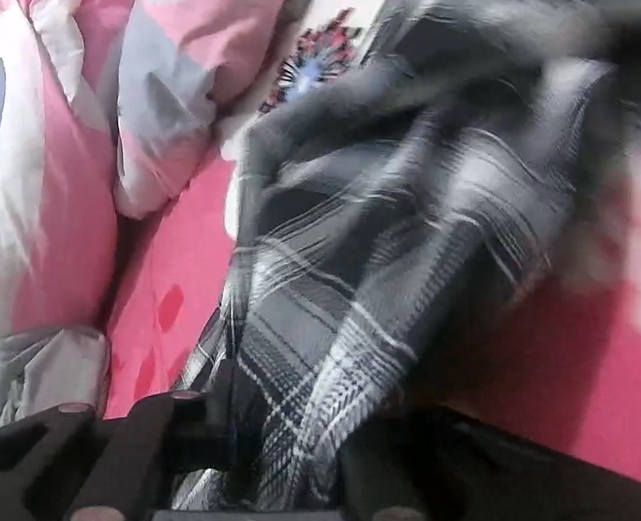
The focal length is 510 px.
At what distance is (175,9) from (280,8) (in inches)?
3.66

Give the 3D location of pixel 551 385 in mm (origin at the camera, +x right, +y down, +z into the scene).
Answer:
(69, 37, 138)

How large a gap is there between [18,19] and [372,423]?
1.949ft

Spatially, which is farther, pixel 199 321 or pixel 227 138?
pixel 227 138

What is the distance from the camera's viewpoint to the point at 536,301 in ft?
0.496

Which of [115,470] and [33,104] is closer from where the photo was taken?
[115,470]

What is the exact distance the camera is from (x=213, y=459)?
0.087 m

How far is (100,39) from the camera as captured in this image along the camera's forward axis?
48.8 cm

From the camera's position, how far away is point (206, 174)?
1.567ft

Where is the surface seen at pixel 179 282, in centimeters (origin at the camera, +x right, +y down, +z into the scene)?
(-12.6, 2.0, 44.6)

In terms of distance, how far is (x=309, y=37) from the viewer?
0.401m

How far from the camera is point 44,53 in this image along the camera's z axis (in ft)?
1.507

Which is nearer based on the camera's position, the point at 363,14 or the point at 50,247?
the point at 363,14

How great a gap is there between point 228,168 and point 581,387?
1.198 feet

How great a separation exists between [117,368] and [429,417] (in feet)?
1.599

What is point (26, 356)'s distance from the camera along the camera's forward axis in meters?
0.494

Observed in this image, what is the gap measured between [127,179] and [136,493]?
501 millimetres

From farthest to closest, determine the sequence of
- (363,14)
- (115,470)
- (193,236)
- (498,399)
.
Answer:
(193,236) → (363,14) → (498,399) → (115,470)

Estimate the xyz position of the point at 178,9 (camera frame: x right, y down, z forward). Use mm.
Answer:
(-117, -219, 394)

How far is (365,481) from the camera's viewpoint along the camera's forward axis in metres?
0.066

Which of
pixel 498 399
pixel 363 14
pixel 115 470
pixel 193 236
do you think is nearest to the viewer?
pixel 115 470

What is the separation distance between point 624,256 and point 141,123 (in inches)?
17.01

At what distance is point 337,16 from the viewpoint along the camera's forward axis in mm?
374
